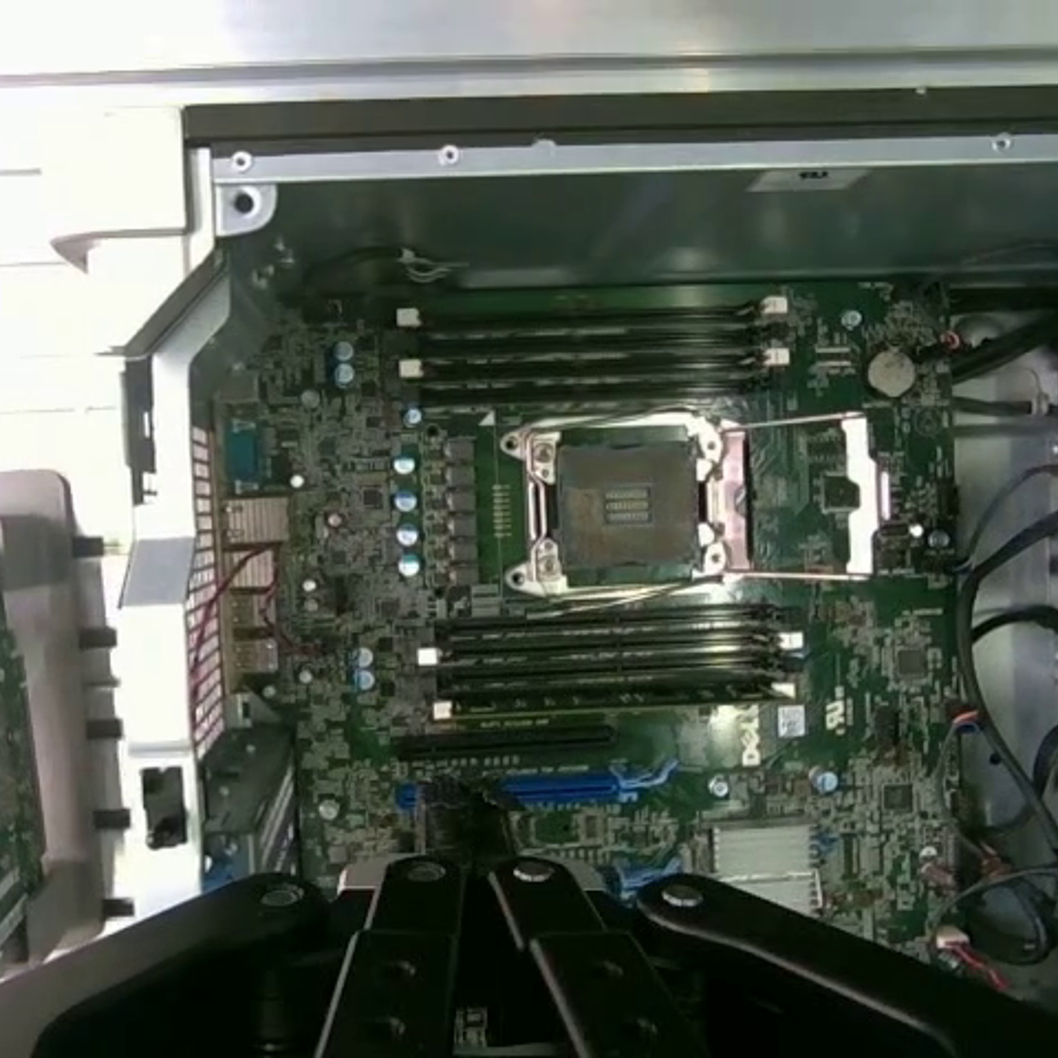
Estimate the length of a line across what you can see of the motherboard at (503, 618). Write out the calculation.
Real span ≈ 30.2 cm
Edges: (225, 618), (946, 618)
Apparent span = 946 − 225 = 721 px
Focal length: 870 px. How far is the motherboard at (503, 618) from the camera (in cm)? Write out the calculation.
Depth = focal length × real span / apparent span = 870 × 30.2 / 721 = 36.4 cm
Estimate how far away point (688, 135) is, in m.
0.208
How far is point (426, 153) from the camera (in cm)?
20.7
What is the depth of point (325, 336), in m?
0.355
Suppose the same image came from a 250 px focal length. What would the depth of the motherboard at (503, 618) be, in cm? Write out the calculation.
Depth = focal length × real span / apparent span = 250 × 30.2 / 721 = 10.5 cm
